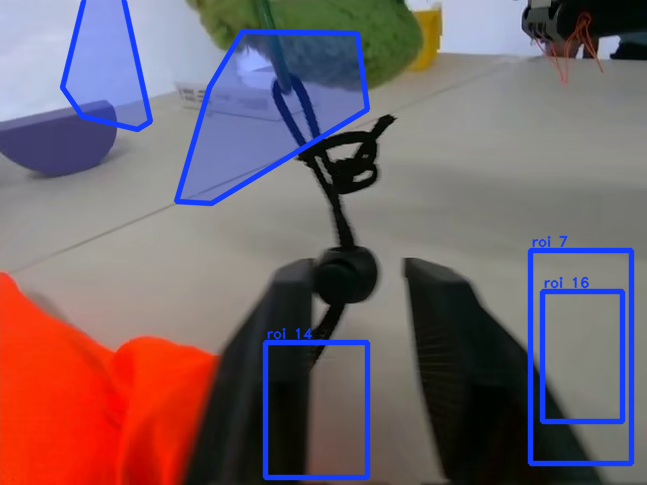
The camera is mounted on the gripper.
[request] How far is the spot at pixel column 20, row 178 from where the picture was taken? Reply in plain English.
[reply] I'd say 37.9cm.
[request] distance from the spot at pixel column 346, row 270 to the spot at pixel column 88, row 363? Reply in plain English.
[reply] approx 11.5cm
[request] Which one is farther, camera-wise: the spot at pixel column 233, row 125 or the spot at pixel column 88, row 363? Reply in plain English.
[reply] The spot at pixel column 233, row 125 is more distant.
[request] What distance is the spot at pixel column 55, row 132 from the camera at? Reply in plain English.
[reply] 34.9cm, roughly.
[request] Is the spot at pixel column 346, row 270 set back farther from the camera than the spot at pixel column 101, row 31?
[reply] no
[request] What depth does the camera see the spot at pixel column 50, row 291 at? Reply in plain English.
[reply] 21.3cm, roughly.
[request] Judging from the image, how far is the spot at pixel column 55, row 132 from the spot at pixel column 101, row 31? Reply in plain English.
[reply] Roughly 49.7cm in a straight line.
